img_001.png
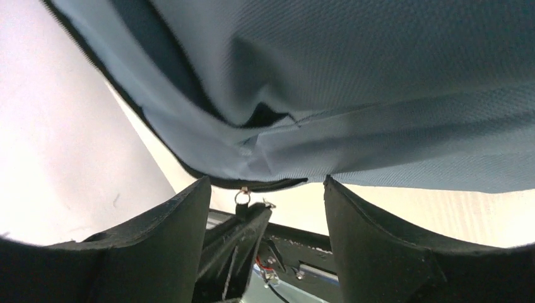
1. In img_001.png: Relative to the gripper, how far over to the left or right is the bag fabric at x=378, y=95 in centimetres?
Right by 4.5 centimeters.
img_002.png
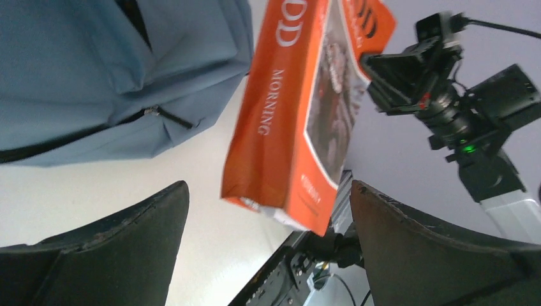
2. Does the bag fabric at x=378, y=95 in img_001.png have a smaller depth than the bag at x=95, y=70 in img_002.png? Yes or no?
Yes.
